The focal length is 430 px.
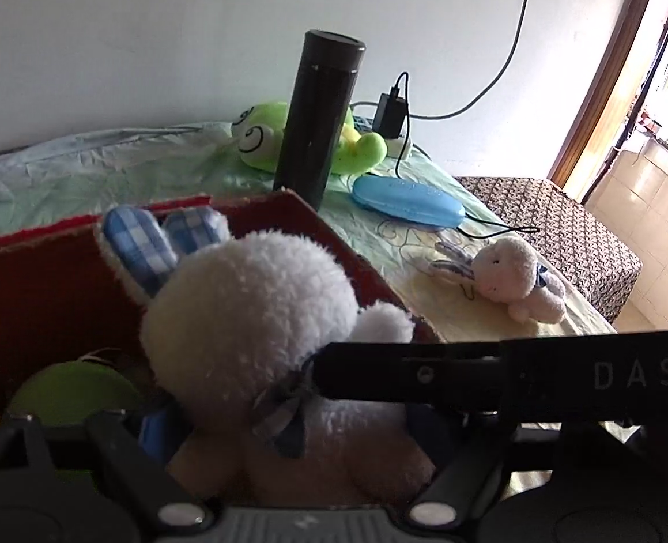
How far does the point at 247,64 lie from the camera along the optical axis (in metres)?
0.601

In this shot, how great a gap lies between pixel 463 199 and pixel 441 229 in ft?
0.429

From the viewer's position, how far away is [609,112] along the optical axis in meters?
1.272

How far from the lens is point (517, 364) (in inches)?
3.68

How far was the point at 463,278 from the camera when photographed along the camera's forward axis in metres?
0.468

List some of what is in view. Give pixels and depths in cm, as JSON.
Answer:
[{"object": "small pale rabbit", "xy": [510, 276], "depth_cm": 43.3}, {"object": "green frog plush", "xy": [262, 132], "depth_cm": 49.6}, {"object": "tall black flask", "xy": [320, 109], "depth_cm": 41.1}, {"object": "open red box", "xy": [55, 271], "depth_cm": 18.3}, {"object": "white plush rabbit", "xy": [251, 317], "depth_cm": 12.0}, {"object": "blue case", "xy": [406, 196], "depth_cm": 55.3}]

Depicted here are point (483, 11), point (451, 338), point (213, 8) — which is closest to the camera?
point (451, 338)

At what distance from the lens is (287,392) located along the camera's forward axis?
11.9 centimetres

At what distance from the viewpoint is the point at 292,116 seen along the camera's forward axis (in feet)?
1.398

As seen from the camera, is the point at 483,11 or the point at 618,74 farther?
the point at 618,74

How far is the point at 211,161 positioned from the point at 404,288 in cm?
29.5

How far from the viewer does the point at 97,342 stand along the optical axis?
22.5cm

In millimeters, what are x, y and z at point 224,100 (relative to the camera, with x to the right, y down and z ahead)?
(-168, -270, 620)

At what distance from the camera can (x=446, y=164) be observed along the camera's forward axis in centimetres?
105.7

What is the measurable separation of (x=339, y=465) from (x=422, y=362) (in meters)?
0.042

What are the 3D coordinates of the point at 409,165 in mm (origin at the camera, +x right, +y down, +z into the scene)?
(128, -178, 703)

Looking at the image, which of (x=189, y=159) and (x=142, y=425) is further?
(x=189, y=159)

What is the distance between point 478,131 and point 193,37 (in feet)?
2.564
